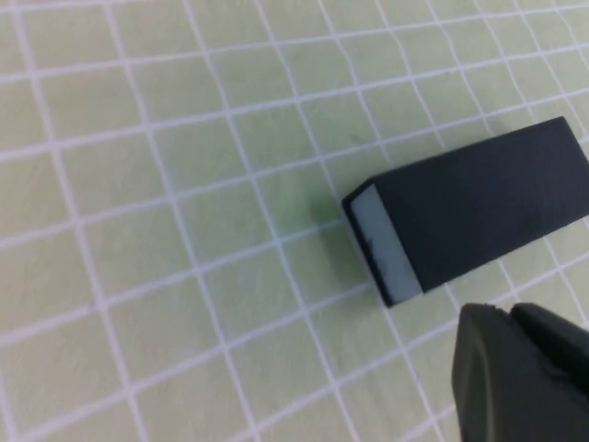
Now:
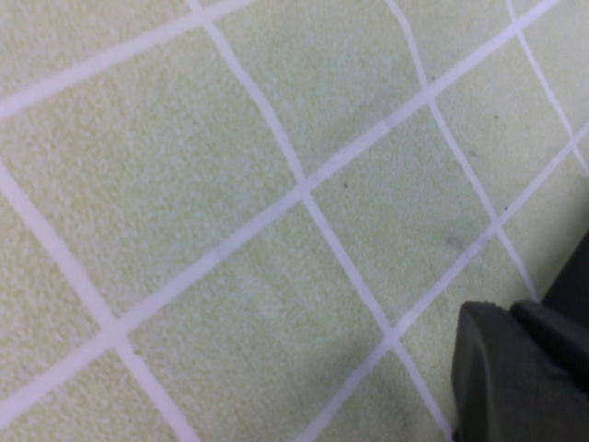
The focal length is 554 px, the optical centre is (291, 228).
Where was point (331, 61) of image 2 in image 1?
[315, 69]
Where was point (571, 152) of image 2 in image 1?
[431, 132]
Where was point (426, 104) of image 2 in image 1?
[354, 93]
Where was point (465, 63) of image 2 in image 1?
[376, 85]
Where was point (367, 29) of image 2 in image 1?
[332, 64]
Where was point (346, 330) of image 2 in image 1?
[301, 149]
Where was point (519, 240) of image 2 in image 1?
[391, 153]
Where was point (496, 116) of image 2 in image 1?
[389, 106]
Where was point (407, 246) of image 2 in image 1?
[333, 134]
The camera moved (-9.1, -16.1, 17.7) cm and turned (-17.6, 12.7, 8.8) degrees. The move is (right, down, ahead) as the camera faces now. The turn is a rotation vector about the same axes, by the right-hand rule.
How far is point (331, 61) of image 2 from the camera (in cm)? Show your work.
Same point in image 1: (315, 69)
Lens distortion: small
Without the rotation = (315, 69) rotated by (17.6, -12.7, -8.8) degrees = (140, -138)
Disparity in y = -138 - 61 = -199 px
Pixels from centre = -138 - 228 = -366 px
Depth = (focal length * move down - pixels from centre * move ahead) / disparity = (554 * (-16.1) - (-366) * 17.7) / (-199) = (-8919.4 - (-6478.2)) / (-199) = -2441.2 / (-199) = 12.3 cm
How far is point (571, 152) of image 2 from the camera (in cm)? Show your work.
Same point in image 1: (431, 132)
Lens distortion: small
Without the rotation = (431, 132) rotated by (17.6, -12.7, -8.8) degrees = (282, -67)
Disparity in x = 282 - 571 = -289 px
Pixels from centre = 282 - 291 = -9 px
Depth = (focal length * move right - pixels from centre * move ahead) / disparity = (554 * (-9.1) - (-9) * 17.7) / (-289) = (-5041.4 - (-159.3)) / (-289) = -4882.1 / (-289) = 16.9 cm
